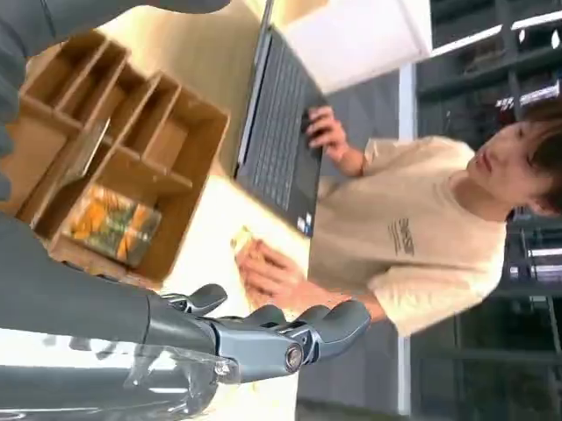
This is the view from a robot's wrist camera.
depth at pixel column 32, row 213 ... 30 centimetres
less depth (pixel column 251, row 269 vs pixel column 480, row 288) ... Pixel column 251, row 269
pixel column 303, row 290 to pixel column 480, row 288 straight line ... 38 centimetres
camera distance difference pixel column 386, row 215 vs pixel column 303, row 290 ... 23 centimetres
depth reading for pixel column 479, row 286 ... 79 centimetres
